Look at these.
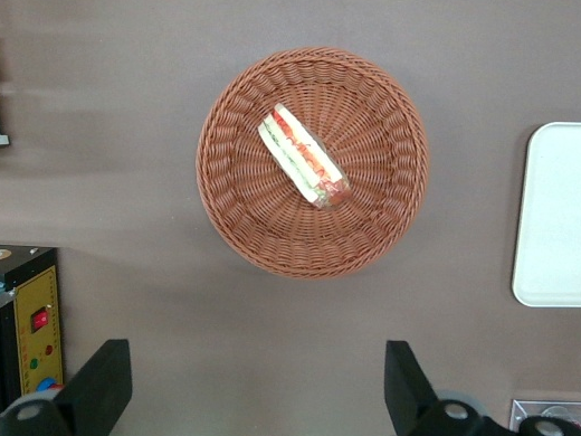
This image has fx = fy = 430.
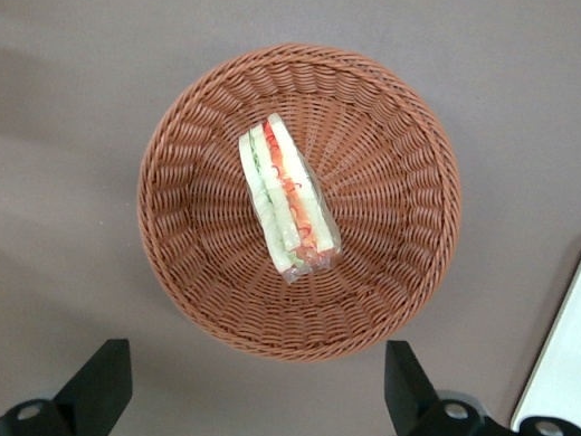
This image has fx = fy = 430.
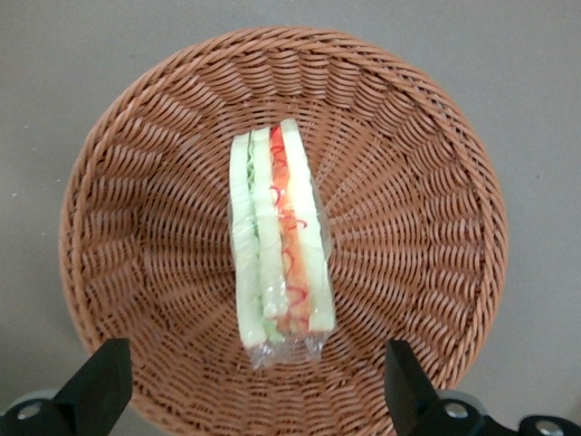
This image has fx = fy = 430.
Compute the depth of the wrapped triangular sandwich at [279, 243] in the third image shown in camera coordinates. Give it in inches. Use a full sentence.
Relative to the camera, the wrapped triangular sandwich at [279, 243] in the third image shown sits at a depth of 9.0 in.
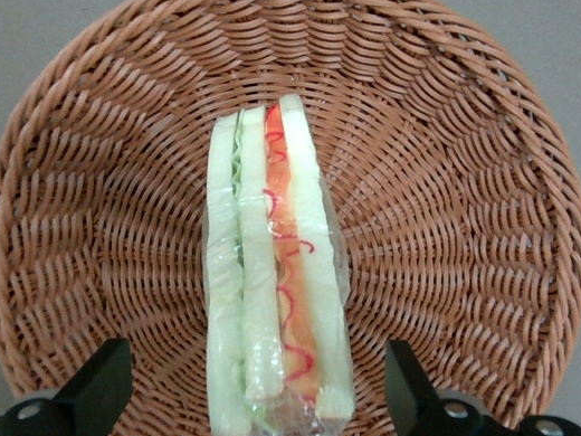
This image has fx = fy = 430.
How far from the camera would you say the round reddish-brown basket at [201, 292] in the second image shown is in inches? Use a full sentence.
The camera is separated from the round reddish-brown basket at [201, 292] in the second image shown by 16.9 in.
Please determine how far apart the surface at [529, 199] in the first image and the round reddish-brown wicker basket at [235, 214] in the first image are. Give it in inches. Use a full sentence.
The surface at [529, 199] in the first image and the round reddish-brown wicker basket at [235, 214] in the first image are 16.2 in apart.
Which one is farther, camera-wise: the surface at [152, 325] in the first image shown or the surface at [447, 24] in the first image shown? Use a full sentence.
Measured from the camera, the farther of the surface at [152, 325] in the first image shown and the surface at [447, 24] in the first image shown is the surface at [152, 325] in the first image shown.
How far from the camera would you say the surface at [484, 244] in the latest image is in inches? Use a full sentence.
The image puts the surface at [484, 244] in the latest image at a depth of 9.4 in.
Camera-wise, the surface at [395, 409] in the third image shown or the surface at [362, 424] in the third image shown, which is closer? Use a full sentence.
The surface at [395, 409] in the third image shown and the surface at [362, 424] in the third image shown differ in depth, and the closer of them is the surface at [395, 409] in the third image shown.
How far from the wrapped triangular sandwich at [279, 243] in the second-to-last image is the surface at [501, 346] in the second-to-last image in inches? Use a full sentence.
Going straight from the surface at [501, 346] in the second-to-last image to the wrapped triangular sandwich at [279, 243] in the second-to-last image covers 9.2 in.
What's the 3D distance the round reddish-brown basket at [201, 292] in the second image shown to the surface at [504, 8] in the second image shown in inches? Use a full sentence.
In the real scene, the round reddish-brown basket at [201, 292] in the second image shown and the surface at [504, 8] in the second image shown are separated by 15.5 in, point to point.
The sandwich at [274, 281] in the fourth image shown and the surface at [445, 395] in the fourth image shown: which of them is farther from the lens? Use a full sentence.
Between the sandwich at [274, 281] in the fourth image shown and the surface at [445, 395] in the fourth image shown, the more distant from the lens is the surface at [445, 395] in the fourth image shown.
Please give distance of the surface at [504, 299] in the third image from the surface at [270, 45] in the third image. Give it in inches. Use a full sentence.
The estimated distance from the surface at [270, 45] in the third image to the surface at [504, 299] in the third image is 10.4 in.
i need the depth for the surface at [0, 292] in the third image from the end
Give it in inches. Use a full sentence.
Along the camera's viewing axis, the surface at [0, 292] in the third image from the end is 18.9 in out.
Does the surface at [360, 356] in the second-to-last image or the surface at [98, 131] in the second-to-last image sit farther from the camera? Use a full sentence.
In terms of distance to the camera, between the surface at [360, 356] in the second-to-last image and the surface at [98, 131] in the second-to-last image the larger belongs to the surface at [360, 356] in the second-to-last image.
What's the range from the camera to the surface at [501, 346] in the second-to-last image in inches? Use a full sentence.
From where the picture was taken, the surface at [501, 346] in the second-to-last image is about 13.8 in away.
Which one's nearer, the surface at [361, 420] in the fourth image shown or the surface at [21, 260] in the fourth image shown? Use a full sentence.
The nearer to the camera, of the surface at [361, 420] in the fourth image shown and the surface at [21, 260] in the fourth image shown, is the surface at [21, 260] in the fourth image shown.
